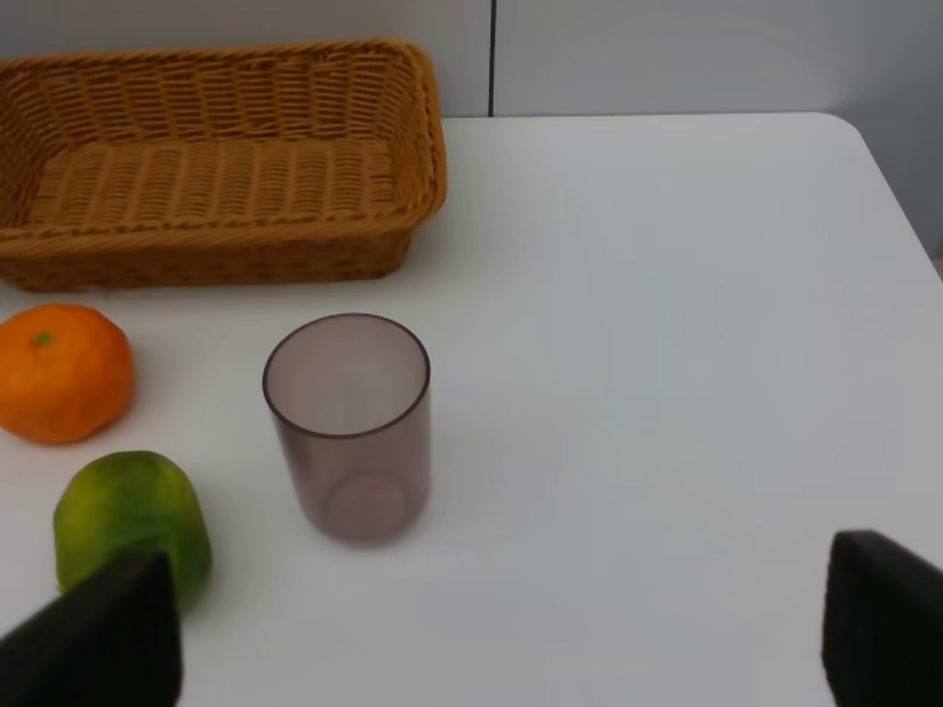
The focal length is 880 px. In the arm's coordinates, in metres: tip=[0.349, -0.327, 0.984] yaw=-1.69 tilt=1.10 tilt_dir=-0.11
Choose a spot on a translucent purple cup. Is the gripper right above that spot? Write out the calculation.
Translucent purple cup: at (345, 382)
Spot straight below the gripper: below the image
Offset right in the image ≈ -0.065 m
Offset up in the image ≈ 0.203 m
Image right, in the arm's axes = (cos(yaw), sin(yaw)) = (cos(-1.69), sin(-1.69)) = (-0.119, -0.993)
Image up, in the arm's axes = (-sin(yaw), cos(yaw)) = (0.993, -0.119)
Move = offset right × image right + offset up × image up = -0.065 × (-0.119, -0.993) + 0.203 × (0.993, -0.119) = (0.209, 0.040) m
Target = tip + move = (0.349, -0.327) + (0.209, 0.040) = (0.558, -0.287) m
Distance to move = √(0.209² + 0.040²) = 0.213 m
Lined up (within 0.02 m)? 0.213 ≥ 0.02, so no
